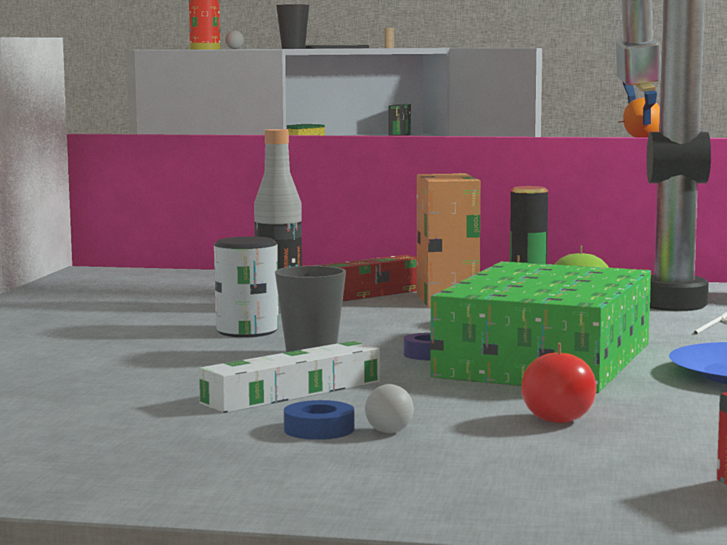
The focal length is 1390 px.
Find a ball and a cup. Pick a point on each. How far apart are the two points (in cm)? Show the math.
Ball: pixel (389, 409), depth ≈ 119.9 cm
Cup: pixel (310, 305), depth ≈ 147.9 cm
Difference across the image ≈ 11.4 cm
Depth difference = 147.9 - 119.9 = 28.0 cm
Distance = √(difference across the image² + depth difference²) = √(11.4² + 28.0²) = 30.2 cm
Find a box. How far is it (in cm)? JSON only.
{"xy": [288, 376], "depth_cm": 133.0}
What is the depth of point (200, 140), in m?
2.129
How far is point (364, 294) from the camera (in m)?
1.859
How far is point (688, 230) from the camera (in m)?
1.761
